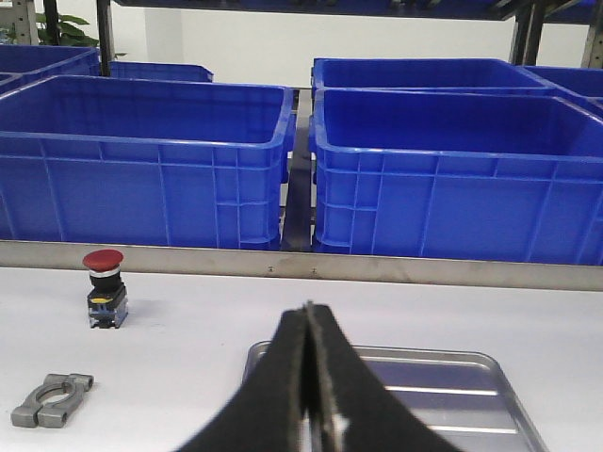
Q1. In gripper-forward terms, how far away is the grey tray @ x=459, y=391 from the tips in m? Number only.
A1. 0.233

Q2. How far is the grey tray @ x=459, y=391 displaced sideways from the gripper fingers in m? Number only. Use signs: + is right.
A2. +0.136

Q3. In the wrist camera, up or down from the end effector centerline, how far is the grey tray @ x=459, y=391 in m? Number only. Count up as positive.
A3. -0.217

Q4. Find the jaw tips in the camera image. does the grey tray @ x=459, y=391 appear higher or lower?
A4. lower

